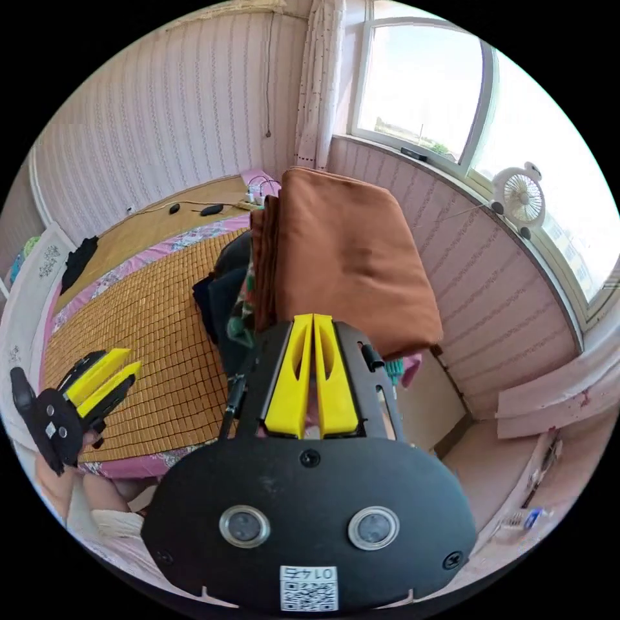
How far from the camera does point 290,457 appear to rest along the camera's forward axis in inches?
1.73

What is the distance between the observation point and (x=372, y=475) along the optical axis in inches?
1.50

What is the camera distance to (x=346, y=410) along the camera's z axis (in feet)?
0.20

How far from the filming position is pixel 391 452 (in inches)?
1.70

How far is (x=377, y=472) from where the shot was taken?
1.52 inches

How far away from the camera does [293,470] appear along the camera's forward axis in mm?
41

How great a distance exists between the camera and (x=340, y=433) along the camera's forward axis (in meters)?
0.06

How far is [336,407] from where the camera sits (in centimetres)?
6.4

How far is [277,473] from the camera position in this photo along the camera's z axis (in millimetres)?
40
